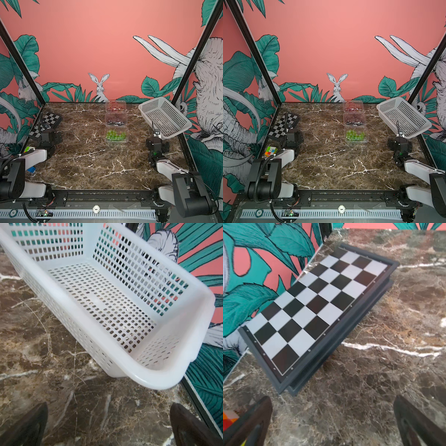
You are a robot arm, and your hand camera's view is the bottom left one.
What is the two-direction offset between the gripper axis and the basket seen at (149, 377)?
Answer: Right: 3.4 centimetres, up: 1.3 centimetres
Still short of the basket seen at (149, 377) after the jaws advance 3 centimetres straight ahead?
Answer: No
